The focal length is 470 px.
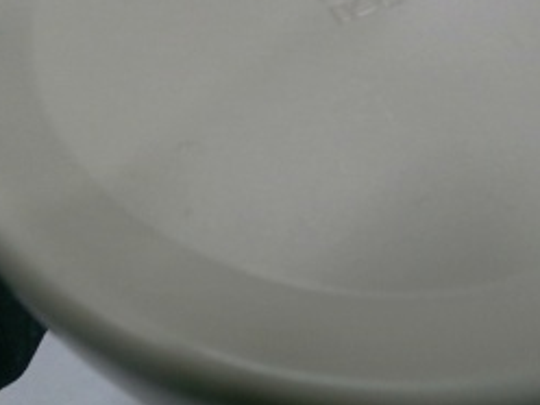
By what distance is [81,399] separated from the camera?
155mm

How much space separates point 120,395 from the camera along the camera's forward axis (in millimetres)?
156

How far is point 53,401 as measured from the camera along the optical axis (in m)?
0.155

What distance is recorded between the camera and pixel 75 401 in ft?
0.509
